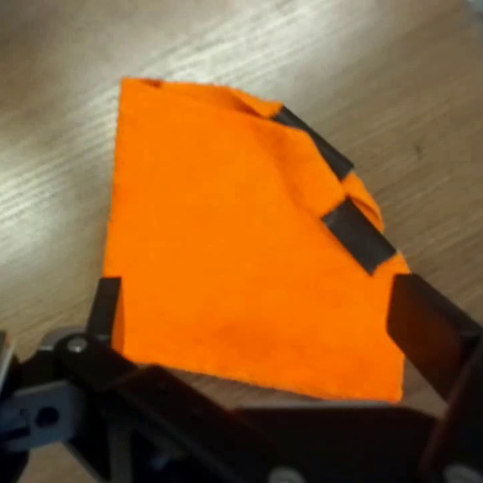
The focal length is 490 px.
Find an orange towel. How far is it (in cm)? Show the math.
Location: (224, 242)
Edges: (108, 223), (404, 257)
Size in pixels = sqrt((404 - 108)**2 + (257 - 223)**2) = 298 px
Physical size ~ 16.3 cm
Distance = focal length * physical size / size in pixels = 490 * 16.3 / 298 = 26.8 cm
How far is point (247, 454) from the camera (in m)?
0.074
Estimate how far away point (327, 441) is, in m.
0.088
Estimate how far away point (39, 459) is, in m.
0.275
